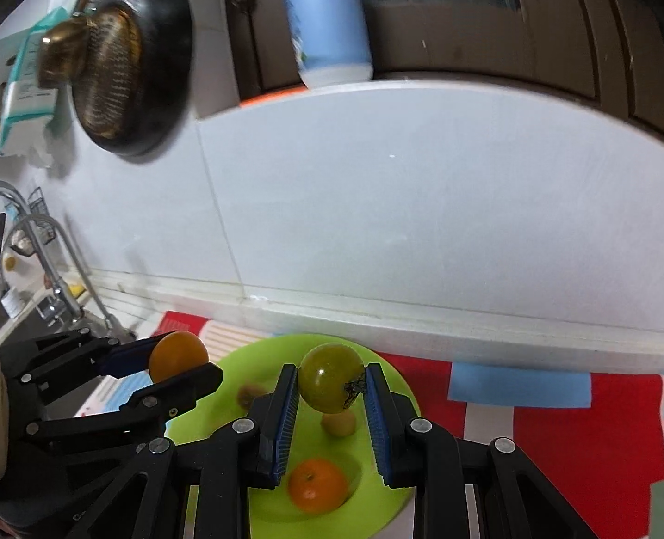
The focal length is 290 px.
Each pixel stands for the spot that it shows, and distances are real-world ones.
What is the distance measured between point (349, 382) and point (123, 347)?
0.422 feet

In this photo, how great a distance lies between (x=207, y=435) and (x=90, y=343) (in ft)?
0.463

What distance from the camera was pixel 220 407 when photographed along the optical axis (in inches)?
9.10

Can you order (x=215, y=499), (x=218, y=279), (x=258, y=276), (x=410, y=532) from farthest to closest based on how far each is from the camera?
(x=218, y=279)
(x=258, y=276)
(x=410, y=532)
(x=215, y=499)

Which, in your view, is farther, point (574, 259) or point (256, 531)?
point (574, 259)

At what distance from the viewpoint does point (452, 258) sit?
0.705 ft

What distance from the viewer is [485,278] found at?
0.696 feet

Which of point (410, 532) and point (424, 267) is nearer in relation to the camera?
point (410, 532)

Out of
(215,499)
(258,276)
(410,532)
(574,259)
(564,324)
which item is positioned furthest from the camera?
(258,276)

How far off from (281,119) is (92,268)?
58.5 centimetres

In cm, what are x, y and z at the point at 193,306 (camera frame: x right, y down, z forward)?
(-18.7, 4.7, 35.1)

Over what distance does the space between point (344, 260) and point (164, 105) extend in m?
0.227

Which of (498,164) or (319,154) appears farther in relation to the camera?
(319,154)

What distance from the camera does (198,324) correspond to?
340 millimetres

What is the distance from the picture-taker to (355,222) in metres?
0.228

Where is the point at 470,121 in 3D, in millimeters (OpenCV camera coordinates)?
(91, -101, 155)

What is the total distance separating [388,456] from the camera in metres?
0.063

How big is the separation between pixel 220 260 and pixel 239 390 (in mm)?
148

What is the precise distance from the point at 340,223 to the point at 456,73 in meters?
0.176

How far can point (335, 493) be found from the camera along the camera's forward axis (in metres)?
0.141

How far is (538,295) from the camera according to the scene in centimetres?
19.9

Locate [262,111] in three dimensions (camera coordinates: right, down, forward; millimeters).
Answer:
(-55, -128, 199)

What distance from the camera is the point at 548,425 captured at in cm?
16.9
